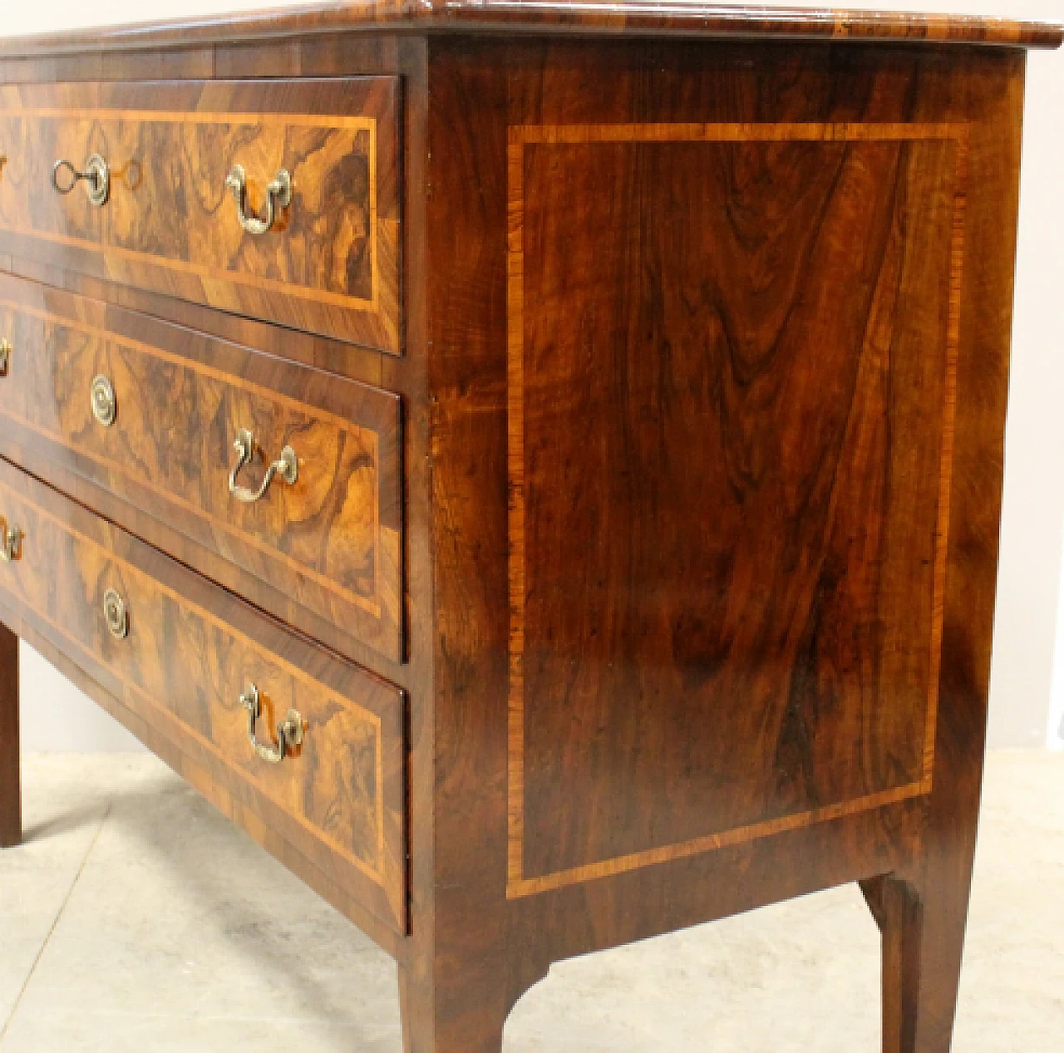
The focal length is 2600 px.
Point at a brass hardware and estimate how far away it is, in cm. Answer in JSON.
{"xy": [283, 730], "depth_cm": 238.5}
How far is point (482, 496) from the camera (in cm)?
214.6
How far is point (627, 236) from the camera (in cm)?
217.7
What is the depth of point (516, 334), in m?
2.132
